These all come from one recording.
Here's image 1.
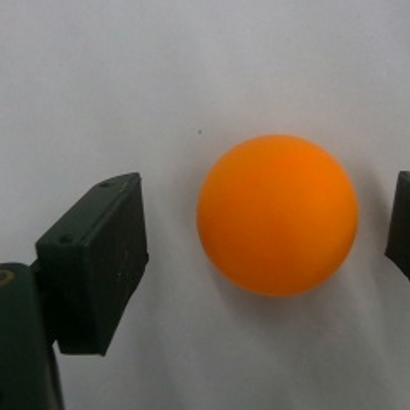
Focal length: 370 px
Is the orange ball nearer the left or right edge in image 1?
right
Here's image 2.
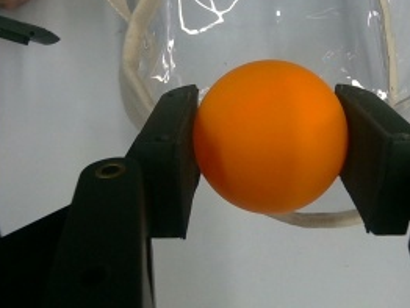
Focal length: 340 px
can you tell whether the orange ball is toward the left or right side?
right
